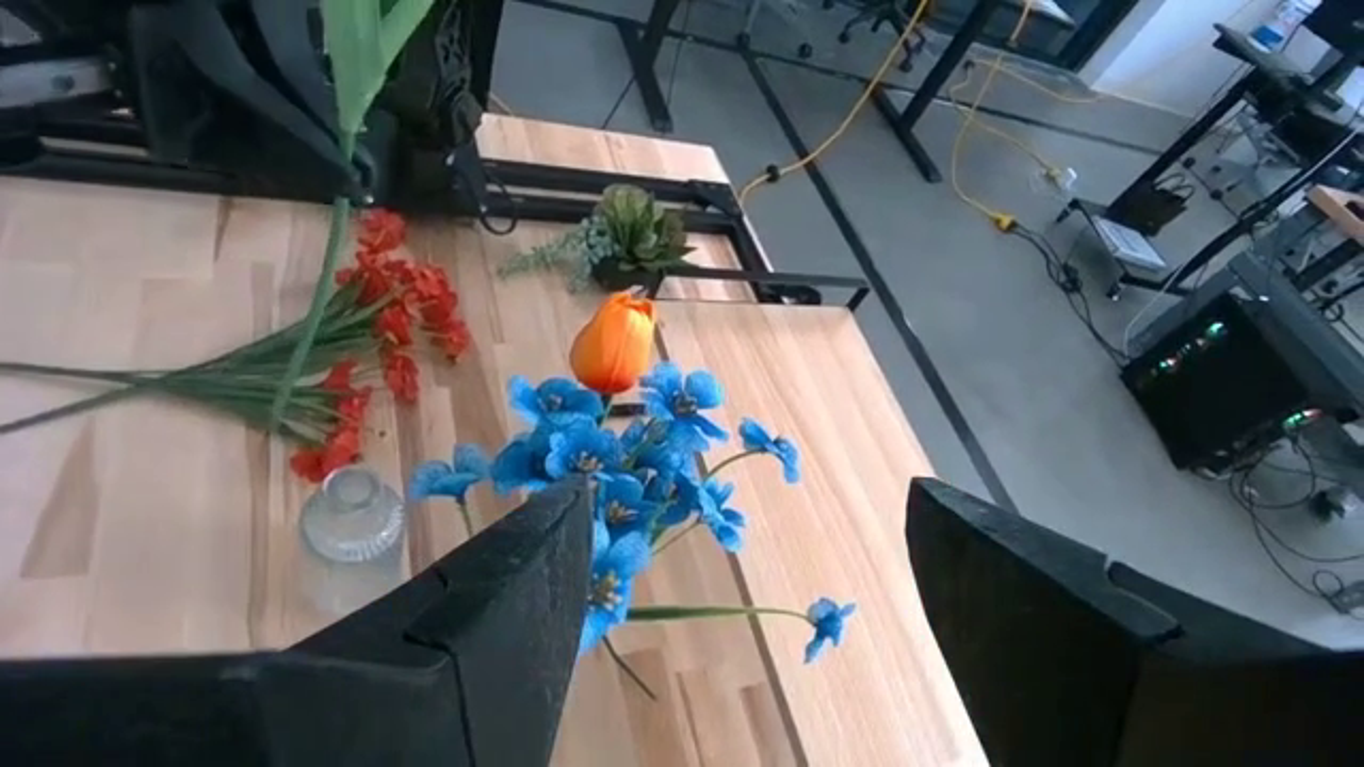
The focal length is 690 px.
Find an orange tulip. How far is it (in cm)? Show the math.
Pixel: (612, 344)
Endpoints: (584, 326), (649, 359)
Apparent size = sqrt((649 - 584)^2 + (359 - 326)^2) = 73 px
True size: about 3.0 cm
Distance = focal length * true size / apparent size = 690 * 3.0 / 73 = 28.4 cm
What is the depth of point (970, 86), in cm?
410.6
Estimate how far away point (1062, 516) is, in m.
2.141
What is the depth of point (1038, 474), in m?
2.230
